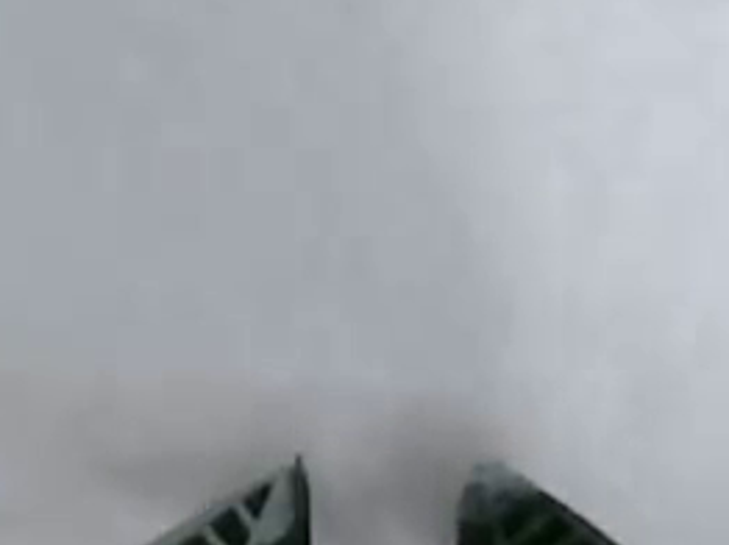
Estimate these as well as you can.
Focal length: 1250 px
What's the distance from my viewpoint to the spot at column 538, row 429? About 0.128 m
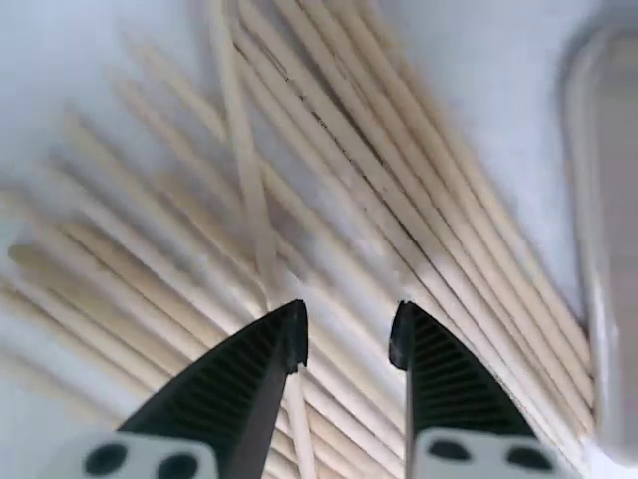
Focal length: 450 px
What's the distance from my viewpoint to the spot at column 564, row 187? About 0.145 m
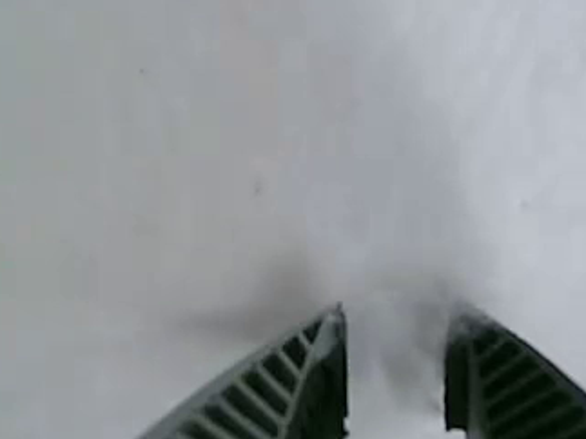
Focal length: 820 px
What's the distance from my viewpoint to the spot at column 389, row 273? About 0.128 m
